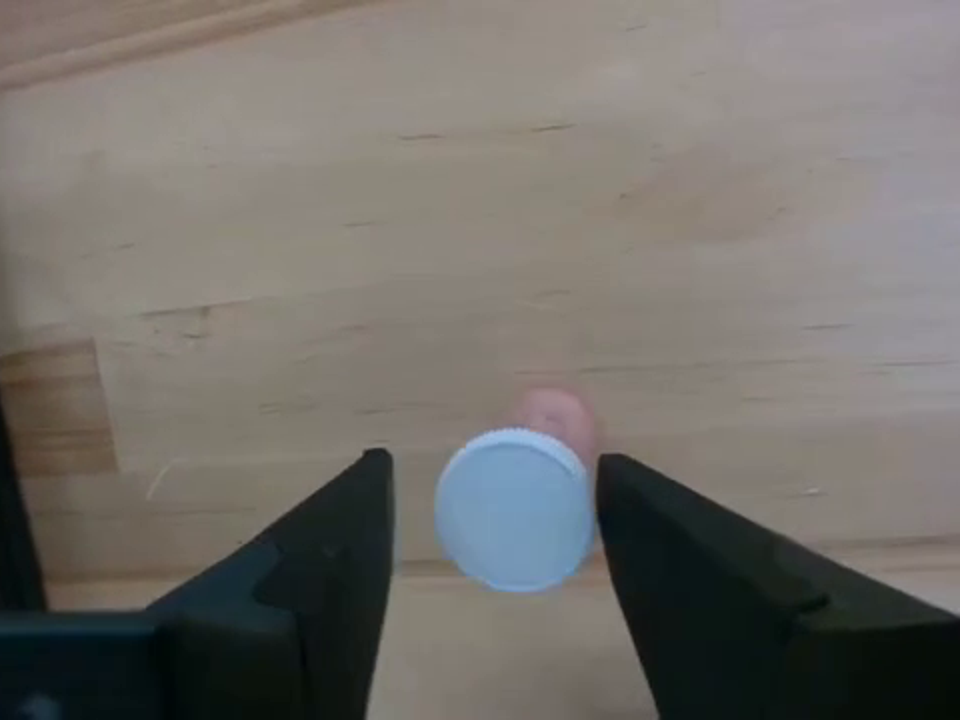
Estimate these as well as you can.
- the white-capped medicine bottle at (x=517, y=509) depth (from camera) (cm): 11
